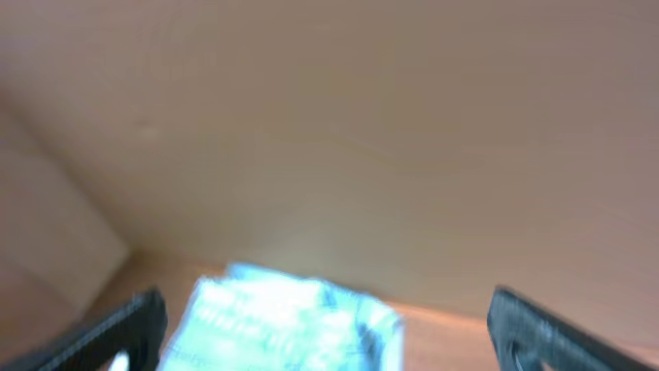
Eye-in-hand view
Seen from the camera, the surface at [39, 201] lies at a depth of 0.415 metres.
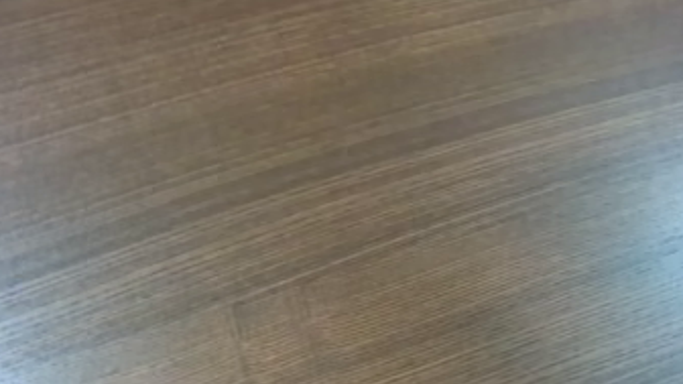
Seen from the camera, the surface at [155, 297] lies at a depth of 0.340 metres.
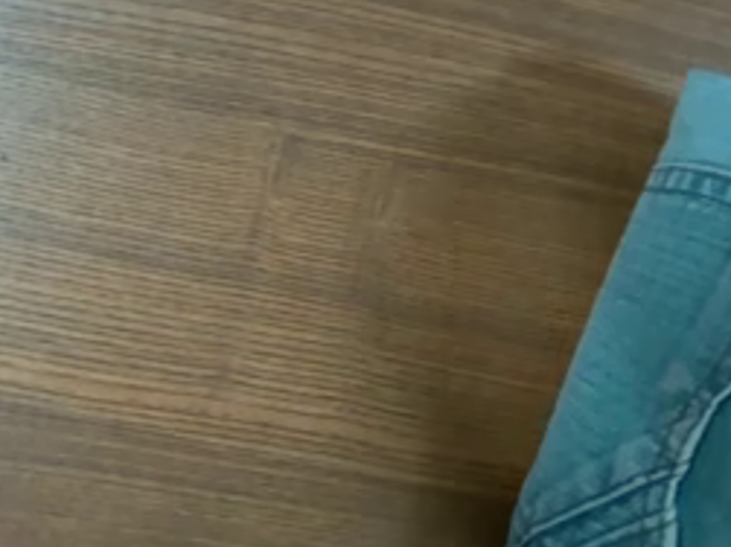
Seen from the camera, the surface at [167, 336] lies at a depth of 0.303 metres.
